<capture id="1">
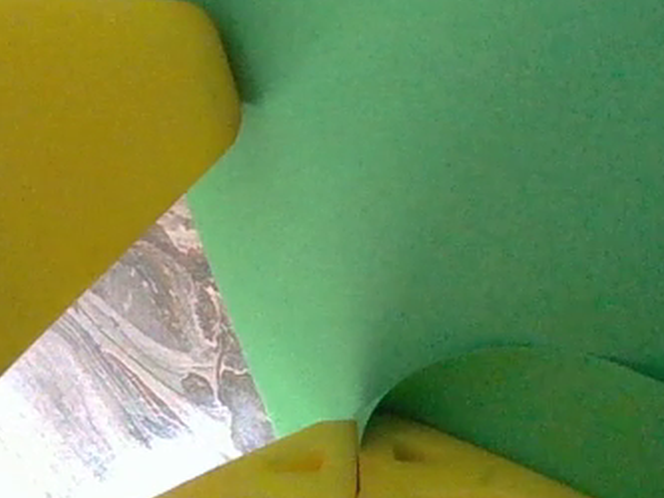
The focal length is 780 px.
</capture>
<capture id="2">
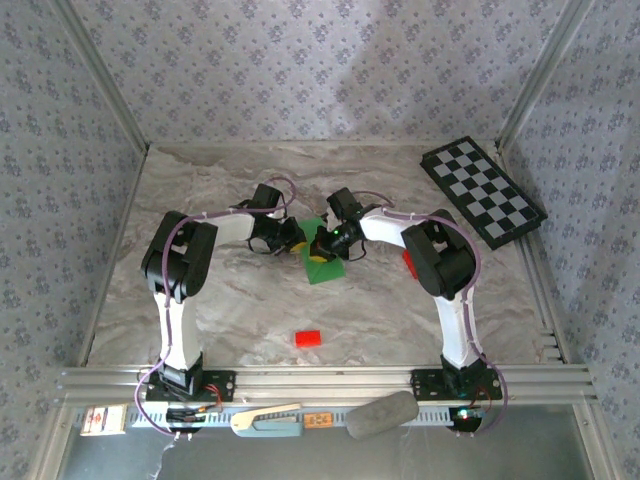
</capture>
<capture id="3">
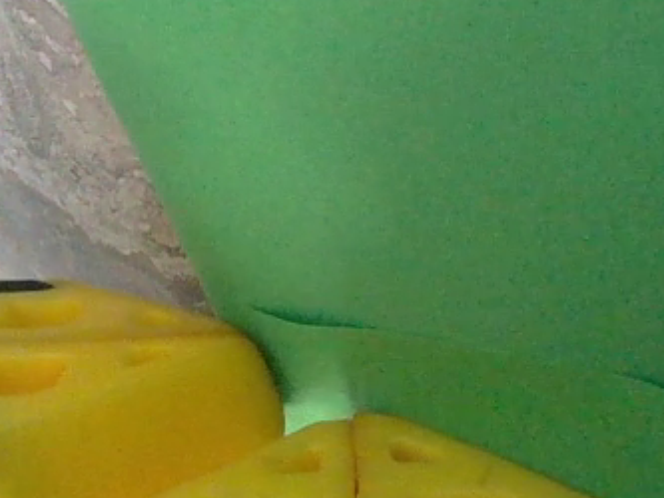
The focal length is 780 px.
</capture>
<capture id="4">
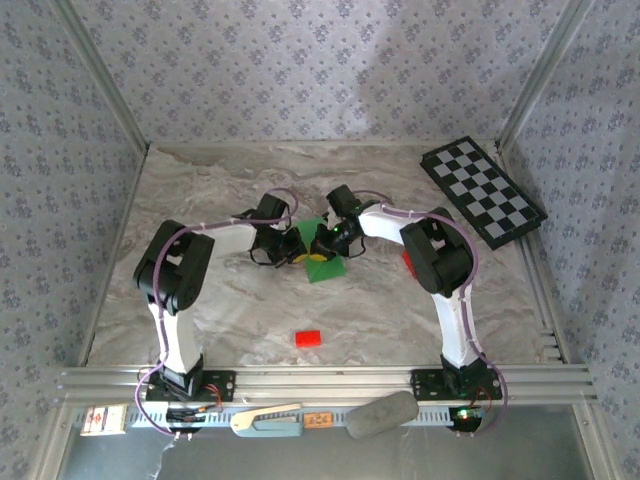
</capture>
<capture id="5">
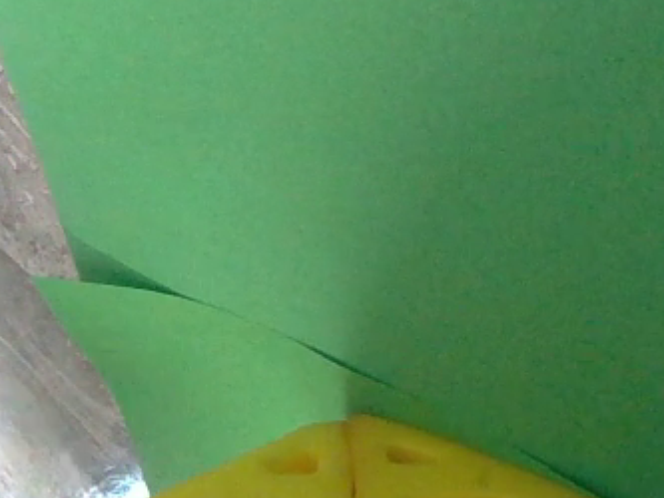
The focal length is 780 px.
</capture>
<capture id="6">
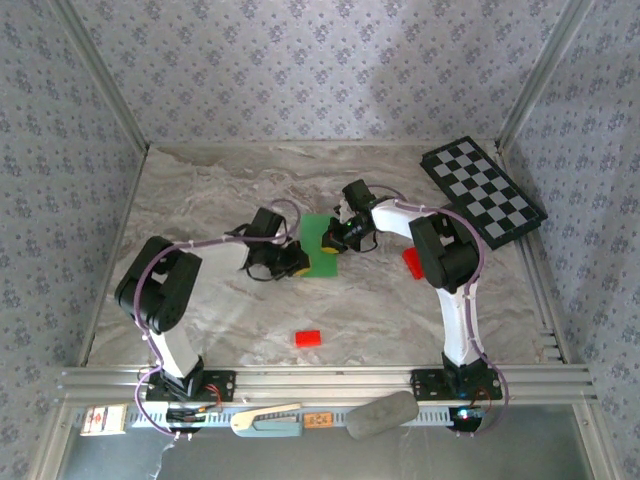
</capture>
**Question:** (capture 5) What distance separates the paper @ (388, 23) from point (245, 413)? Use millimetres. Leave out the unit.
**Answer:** 69

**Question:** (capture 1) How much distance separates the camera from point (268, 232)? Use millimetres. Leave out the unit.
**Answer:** 93

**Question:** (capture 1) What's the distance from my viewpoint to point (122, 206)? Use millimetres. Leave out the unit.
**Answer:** 70

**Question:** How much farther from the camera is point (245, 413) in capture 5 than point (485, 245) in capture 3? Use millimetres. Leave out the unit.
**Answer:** 53

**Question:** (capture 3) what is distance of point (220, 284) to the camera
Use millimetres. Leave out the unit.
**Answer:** 102

